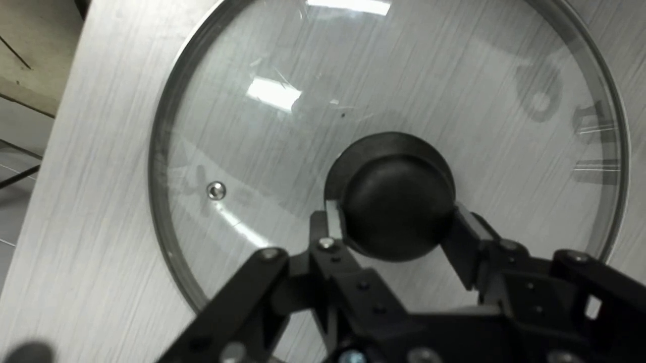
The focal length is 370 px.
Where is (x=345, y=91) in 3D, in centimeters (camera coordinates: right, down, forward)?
(1.2, -5.0, 20.2)

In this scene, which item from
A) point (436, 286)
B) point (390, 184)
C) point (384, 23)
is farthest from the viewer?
point (436, 286)

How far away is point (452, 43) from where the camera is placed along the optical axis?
0.640 feet

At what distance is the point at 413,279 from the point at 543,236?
0.258 feet

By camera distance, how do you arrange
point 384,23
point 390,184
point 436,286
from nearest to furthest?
point 390,184 → point 384,23 → point 436,286

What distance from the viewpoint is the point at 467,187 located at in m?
0.209

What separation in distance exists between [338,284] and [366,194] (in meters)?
0.059

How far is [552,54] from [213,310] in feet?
0.667

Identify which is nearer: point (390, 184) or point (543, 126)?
point (390, 184)

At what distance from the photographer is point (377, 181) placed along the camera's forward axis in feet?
0.494

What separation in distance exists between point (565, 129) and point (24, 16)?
1349 millimetres

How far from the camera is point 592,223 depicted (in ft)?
0.693

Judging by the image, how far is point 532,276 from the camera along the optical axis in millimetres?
103

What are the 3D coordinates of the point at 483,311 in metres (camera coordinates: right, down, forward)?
(0.043, 0.035, 0.100)

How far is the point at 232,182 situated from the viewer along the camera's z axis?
21.2 cm

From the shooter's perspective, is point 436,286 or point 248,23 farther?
point 436,286

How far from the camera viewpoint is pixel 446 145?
0.205 meters

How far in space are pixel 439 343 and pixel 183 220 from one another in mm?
172

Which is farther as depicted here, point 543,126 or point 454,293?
point 454,293

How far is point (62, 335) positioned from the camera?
227mm

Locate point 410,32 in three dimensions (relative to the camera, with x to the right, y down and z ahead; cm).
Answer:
(4.5, -8.0, 19.5)

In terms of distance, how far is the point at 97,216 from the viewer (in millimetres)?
214

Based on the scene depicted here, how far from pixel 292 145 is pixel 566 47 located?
152 millimetres
